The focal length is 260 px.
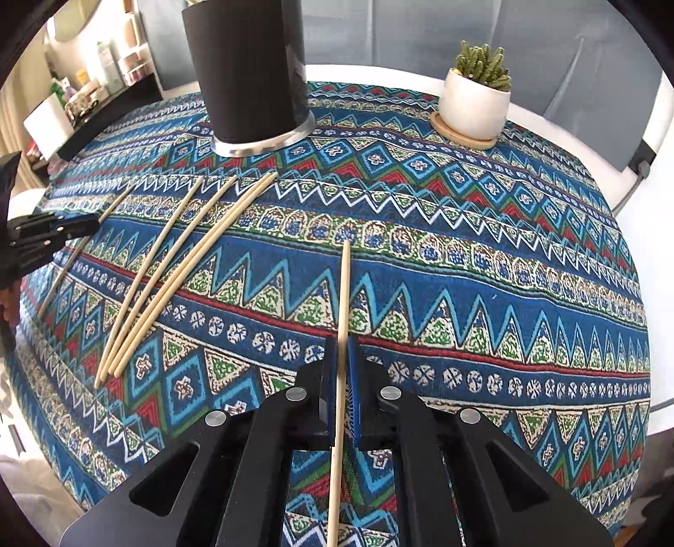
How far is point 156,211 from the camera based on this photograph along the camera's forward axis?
187mm

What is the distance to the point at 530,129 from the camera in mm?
330

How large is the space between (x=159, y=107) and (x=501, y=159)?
24.34 inches

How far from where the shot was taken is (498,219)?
175 mm

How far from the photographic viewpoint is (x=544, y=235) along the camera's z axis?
6.60 inches

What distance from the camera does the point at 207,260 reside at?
0.16 metres

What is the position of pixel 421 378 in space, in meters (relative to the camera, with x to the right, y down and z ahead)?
(0.043, 0.051, 0.121)

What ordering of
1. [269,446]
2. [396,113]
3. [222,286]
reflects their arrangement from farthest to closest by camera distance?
[396,113], [222,286], [269,446]

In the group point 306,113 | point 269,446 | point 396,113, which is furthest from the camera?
point 396,113

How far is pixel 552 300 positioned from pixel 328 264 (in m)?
0.16

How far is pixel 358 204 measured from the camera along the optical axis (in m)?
0.18

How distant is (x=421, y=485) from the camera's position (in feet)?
0.14

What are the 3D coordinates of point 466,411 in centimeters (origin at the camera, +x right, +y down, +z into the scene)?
(4.0, 4.0, 6.5)

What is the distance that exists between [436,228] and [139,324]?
214 millimetres

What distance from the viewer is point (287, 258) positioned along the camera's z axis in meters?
0.16

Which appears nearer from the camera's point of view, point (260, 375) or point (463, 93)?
point (260, 375)

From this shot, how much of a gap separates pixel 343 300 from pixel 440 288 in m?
0.06

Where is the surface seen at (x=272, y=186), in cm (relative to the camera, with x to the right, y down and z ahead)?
(-5.0, -7.4, 19.1)

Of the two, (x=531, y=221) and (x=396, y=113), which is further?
(x=396, y=113)

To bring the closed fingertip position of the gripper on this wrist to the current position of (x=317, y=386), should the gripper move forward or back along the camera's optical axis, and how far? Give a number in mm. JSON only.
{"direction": "back", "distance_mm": 44}

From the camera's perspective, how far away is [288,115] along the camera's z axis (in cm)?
20.4

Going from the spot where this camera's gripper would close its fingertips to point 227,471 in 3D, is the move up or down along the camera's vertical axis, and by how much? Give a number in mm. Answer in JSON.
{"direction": "down", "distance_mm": 17}

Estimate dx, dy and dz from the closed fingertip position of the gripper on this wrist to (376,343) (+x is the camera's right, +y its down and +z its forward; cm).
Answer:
(2.0, -0.3, 0.2)

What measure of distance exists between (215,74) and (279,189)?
0.405 ft

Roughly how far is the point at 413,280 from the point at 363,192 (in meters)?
0.08

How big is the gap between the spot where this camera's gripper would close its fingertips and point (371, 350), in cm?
1.7

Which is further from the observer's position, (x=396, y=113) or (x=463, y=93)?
(x=396, y=113)
